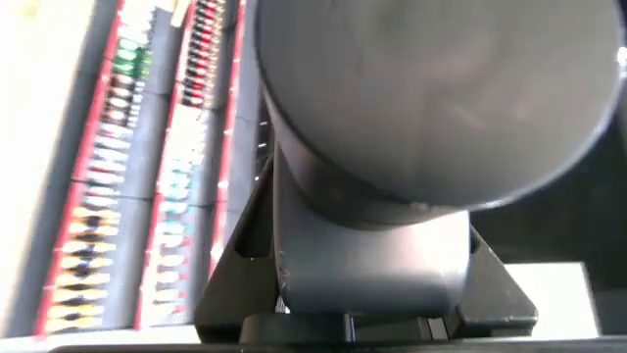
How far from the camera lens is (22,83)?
0.408 m

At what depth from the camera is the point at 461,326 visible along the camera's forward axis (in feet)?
0.241

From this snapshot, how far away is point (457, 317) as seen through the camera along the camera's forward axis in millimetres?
76

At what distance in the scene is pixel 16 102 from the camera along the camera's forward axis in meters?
0.400

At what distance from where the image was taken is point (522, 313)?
0.244ft
